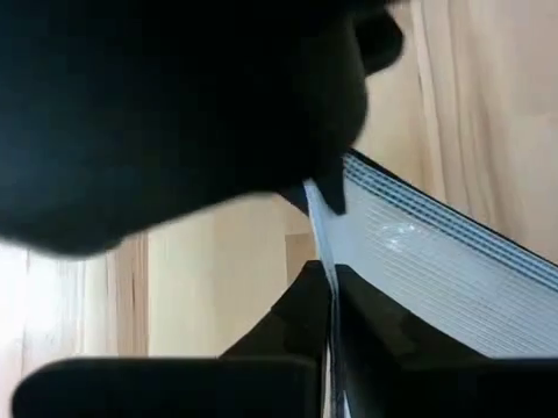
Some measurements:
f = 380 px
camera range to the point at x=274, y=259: 23.3 cm.
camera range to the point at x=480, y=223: 21.2 cm.
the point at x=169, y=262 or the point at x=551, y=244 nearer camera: The point at x=551, y=244.
